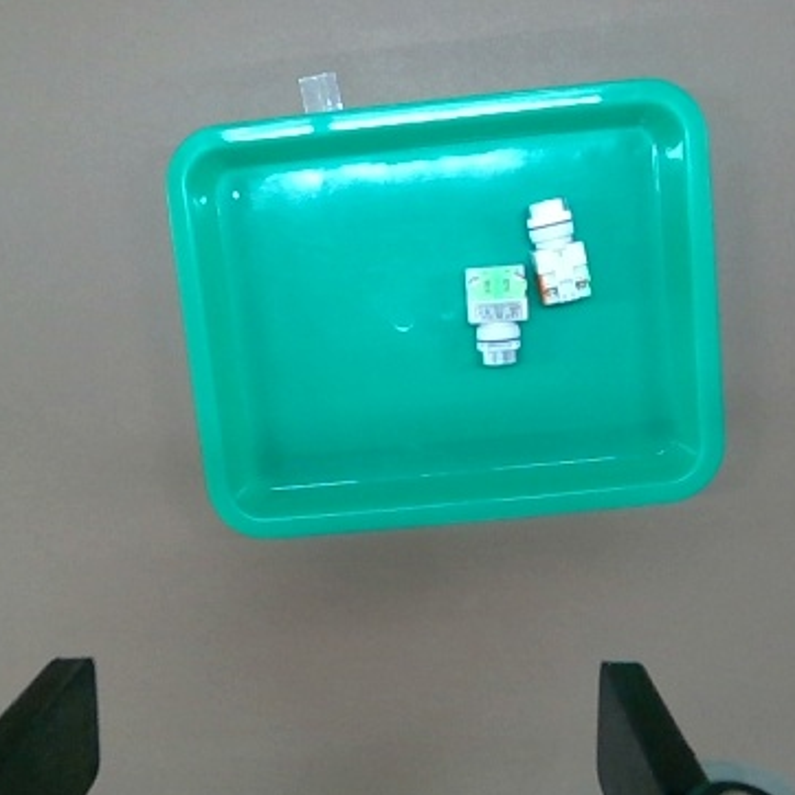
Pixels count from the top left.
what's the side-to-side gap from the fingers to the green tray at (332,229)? The lateral offset of the green tray at (332,229) from the gripper fingertips is 37 mm to the left.
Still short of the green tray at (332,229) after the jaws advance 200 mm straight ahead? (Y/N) Y
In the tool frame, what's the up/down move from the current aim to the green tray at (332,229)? In the end effector frame, the vertical misalignment between the approach axis and the green tray at (332,229) is 111 mm up.
